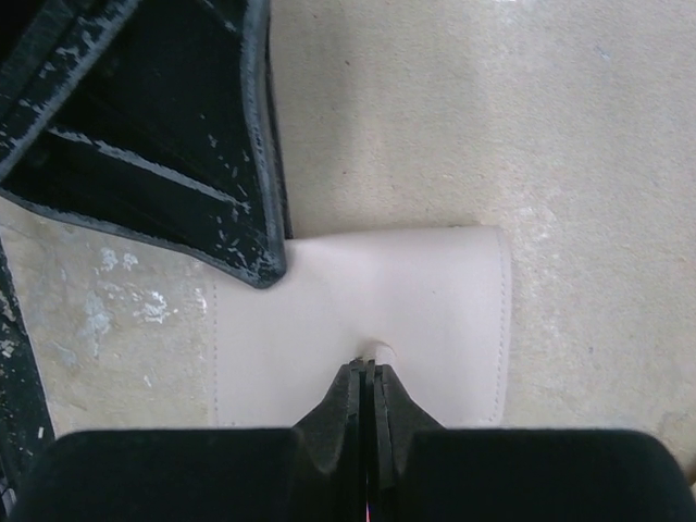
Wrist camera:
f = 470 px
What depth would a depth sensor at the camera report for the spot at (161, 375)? about 0.20 metres
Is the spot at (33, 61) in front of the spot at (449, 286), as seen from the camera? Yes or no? yes
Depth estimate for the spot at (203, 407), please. about 0.20 metres
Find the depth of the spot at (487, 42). about 0.17 metres
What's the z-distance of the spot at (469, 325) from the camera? about 0.17 metres
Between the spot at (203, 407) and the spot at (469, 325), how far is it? about 0.11 metres
